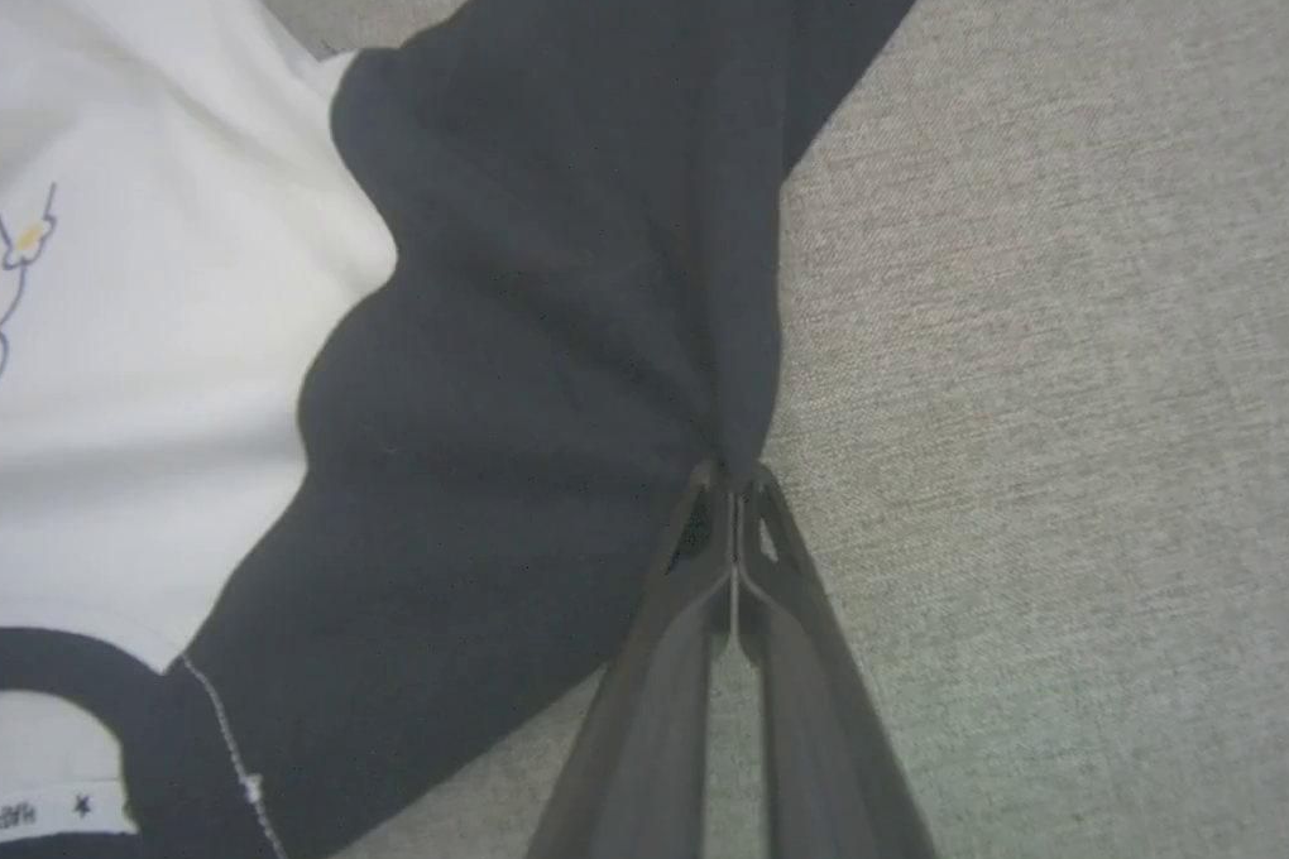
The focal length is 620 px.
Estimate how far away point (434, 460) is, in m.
0.125
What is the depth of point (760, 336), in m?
0.123
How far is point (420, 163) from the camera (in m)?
0.134
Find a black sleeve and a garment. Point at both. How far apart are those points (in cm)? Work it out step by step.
Black sleeve: pixel (573, 139), depth: about 13.6 cm
Garment: pixel (382, 344), depth: about 12.9 cm
Difference in the image plane: about 6.0 cm
Depth difference = 13.6 - 12.9 = 0.7 cm
Total distance = sqrt(difference in the image plane^2 + depth difference^2) = sqrt(6.0^2 + 0.7^2) = 6.0 cm
